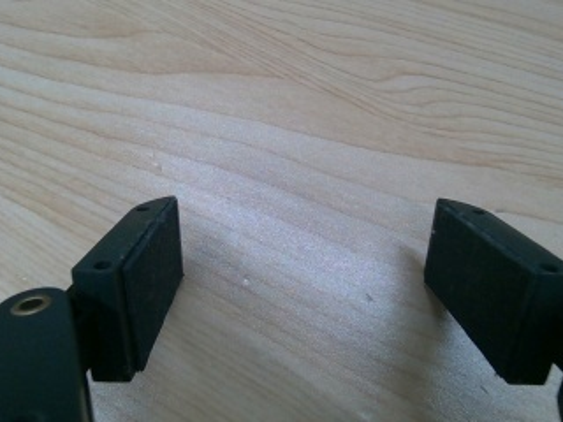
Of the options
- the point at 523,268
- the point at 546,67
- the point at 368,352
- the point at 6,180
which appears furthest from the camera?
the point at 546,67

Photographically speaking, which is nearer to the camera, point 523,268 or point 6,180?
point 523,268

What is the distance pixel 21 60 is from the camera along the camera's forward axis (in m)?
0.140

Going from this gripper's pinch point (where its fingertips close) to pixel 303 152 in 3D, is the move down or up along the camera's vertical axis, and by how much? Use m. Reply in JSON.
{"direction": "up", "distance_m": 0.027}

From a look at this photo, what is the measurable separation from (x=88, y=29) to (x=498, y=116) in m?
0.157

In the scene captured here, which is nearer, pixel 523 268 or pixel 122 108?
pixel 523 268

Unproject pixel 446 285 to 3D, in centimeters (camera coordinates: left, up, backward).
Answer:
(-3.7, -1.7, -8.7)

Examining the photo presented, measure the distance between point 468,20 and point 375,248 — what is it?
11.2 centimetres

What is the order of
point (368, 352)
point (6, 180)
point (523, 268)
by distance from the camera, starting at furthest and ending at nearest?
1. point (6, 180)
2. point (368, 352)
3. point (523, 268)

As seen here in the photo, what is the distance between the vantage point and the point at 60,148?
0.399 ft

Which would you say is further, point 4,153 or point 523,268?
point 4,153

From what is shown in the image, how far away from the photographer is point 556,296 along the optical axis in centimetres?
6.4

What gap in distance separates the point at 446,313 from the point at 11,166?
13.6 centimetres

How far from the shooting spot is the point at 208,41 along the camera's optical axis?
14.7 centimetres

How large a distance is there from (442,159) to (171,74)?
99 millimetres

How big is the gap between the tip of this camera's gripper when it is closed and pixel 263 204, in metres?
0.016

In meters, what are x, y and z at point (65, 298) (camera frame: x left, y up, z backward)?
(0.035, -0.014, -0.061)

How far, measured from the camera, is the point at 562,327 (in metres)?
0.064

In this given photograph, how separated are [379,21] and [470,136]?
0.062 metres

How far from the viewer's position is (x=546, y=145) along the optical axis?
0.127 meters

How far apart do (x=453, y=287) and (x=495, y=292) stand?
0.013 meters

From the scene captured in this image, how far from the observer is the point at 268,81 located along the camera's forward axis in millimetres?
137

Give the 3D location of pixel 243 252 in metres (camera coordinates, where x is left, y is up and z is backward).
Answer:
(0.011, -0.012, -0.107)

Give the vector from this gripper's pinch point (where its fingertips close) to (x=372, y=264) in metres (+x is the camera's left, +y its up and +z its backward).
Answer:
(-0.019, -0.006, 0.006)

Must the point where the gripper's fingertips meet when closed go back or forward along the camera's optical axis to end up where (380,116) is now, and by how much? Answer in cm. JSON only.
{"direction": "forward", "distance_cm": 1.9}

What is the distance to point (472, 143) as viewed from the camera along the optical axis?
12.7cm

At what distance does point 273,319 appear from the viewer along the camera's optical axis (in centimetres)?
9.9
